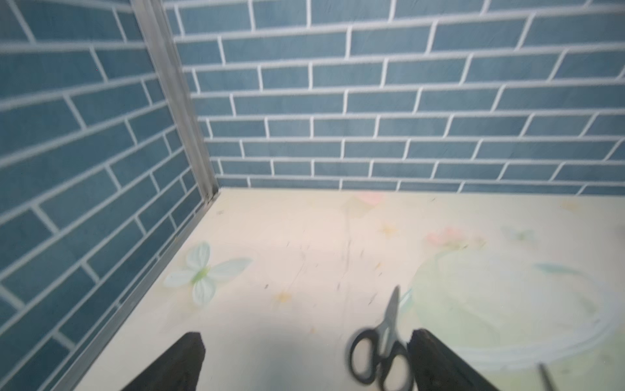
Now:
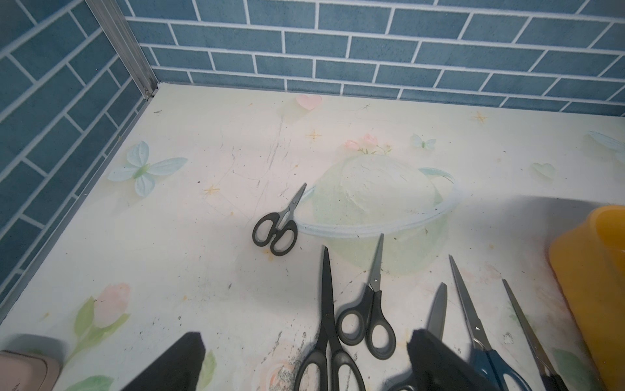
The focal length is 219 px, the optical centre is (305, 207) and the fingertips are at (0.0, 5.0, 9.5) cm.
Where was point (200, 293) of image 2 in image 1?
out of view
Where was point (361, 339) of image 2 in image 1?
out of view
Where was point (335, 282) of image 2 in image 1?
out of view
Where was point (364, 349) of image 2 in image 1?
out of view
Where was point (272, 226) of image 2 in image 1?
[373, 351]
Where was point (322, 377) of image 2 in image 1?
out of view
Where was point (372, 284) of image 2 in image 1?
out of view
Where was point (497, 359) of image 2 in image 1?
out of view
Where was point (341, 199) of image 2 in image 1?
[452, 307]
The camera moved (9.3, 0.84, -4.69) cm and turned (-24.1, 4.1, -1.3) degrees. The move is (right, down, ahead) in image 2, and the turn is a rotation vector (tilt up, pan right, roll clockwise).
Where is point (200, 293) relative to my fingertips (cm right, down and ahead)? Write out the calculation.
Match in image 1: out of view, so can't triangulate
Depth by eye ≈ 25.8 cm
Right of the camera ≈ -12.4 cm
Down from the camera ≈ 9.4 cm
From the fingertips = (right, down, depth) − fingertips = (-12.4, 9.4, 25.8) − (0.0, 5.0, 9.5) = (-12.4, 4.4, 16.3) cm
Between the fingers? no
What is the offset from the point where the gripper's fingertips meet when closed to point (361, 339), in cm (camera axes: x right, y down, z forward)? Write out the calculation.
Match in image 1: out of view, so can't triangulate
Depth by eye ≈ 23.6 cm
Right of the camera ≈ 6.0 cm
Down from the camera ≈ 13.2 cm
From the fingertips = (right, down, depth) − fingertips = (6.0, 13.2, 23.6) − (0.0, 5.0, 9.5) = (6.0, 8.2, 14.1) cm
Between the fingers? no
